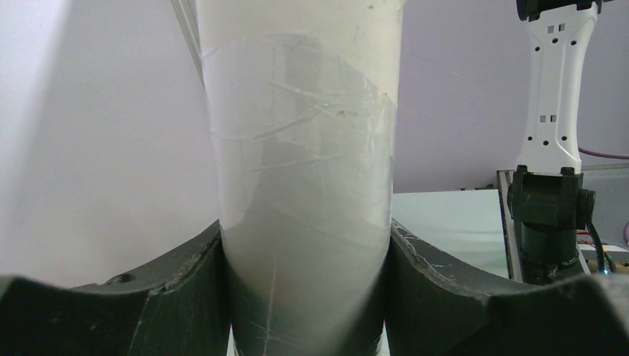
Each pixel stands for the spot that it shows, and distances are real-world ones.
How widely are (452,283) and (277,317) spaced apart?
51 millimetres

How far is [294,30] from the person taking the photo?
0.072 m

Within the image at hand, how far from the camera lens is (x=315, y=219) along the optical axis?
0.277 ft

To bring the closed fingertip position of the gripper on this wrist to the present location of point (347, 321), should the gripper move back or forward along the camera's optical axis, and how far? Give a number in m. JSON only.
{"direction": "back", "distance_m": 0.054}

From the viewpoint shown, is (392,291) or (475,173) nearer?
(392,291)

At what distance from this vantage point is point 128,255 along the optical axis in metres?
0.702

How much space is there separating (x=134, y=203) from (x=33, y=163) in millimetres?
202

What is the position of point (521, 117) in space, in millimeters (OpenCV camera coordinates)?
(434, -130, 669)

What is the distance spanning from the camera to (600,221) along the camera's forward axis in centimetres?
50.7

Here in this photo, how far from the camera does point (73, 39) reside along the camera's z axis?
62.8 cm

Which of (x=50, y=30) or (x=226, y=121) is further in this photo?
(x=50, y=30)

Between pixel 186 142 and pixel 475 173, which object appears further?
pixel 186 142

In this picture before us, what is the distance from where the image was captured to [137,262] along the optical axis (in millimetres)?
718

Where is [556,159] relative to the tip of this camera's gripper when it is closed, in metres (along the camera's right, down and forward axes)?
(0.289, -0.041, 0.228)

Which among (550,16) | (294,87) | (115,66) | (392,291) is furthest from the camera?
(115,66)

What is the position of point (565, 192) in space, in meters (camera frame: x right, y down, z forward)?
(0.294, 0.016, 0.373)

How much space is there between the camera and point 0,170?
52.7cm

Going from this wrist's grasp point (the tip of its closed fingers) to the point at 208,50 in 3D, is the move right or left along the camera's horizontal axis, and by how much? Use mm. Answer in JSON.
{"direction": "left", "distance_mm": 26}

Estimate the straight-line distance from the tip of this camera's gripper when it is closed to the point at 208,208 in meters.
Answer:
0.829

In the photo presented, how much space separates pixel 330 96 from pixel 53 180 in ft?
2.339

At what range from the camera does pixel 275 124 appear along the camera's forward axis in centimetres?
7.8

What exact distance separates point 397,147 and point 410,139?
37 millimetres

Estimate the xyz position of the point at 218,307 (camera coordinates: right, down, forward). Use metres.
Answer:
(-0.033, 0.043, 0.106)

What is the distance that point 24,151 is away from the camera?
1.817ft

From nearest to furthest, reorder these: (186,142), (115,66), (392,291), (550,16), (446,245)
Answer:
(392,291)
(550,16)
(446,245)
(115,66)
(186,142)

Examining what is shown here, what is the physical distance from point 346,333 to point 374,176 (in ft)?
0.160

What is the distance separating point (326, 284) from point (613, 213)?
0.641 m
